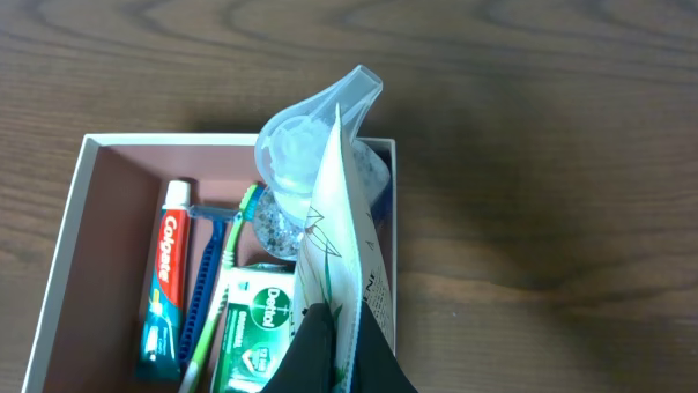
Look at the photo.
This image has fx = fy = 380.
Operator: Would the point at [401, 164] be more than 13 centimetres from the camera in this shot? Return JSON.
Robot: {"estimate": true}
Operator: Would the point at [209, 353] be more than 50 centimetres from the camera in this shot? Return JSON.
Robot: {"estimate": false}
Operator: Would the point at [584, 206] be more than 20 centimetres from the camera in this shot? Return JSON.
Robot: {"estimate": true}
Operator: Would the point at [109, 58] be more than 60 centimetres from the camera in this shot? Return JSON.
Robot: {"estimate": false}
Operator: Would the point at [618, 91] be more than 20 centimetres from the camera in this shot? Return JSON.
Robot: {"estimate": true}
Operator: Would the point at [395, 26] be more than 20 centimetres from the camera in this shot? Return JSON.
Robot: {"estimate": true}
